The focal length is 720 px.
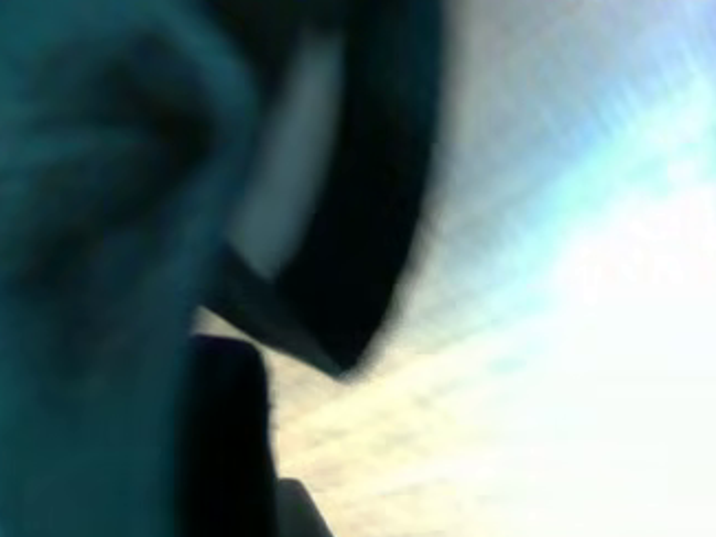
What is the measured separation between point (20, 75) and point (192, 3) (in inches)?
2.19

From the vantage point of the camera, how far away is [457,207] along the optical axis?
0.497ft

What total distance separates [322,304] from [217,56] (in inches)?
2.46

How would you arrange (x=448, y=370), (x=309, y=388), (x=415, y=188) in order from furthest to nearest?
(x=309, y=388) → (x=448, y=370) → (x=415, y=188)

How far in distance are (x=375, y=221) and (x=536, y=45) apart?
0.049 m

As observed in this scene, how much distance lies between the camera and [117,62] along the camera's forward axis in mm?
154

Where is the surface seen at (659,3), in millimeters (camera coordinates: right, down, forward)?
(46, -41, 119)

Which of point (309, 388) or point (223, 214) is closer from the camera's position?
point (223, 214)

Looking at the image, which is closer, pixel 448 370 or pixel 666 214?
pixel 666 214

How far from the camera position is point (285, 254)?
16.6cm

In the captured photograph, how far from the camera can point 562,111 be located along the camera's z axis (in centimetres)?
13.3

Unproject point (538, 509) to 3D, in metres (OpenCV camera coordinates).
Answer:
(0.046, 0.063, 0.198)

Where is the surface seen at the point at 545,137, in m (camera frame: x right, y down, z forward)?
(0.033, -0.024, 0.137)

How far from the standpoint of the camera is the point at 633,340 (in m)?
0.157

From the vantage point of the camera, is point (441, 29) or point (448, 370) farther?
point (448, 370)

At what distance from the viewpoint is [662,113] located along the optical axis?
0.129 metres

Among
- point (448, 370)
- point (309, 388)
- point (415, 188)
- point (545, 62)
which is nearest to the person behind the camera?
point (545, 62)

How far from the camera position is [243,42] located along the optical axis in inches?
5.58

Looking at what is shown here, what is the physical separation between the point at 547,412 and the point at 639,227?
2.16 inches

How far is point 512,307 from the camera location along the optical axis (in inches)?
6.38

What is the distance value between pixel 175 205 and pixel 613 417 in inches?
4.33

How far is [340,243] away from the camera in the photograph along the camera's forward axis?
16.2 cm

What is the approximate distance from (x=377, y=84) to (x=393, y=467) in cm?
11.6
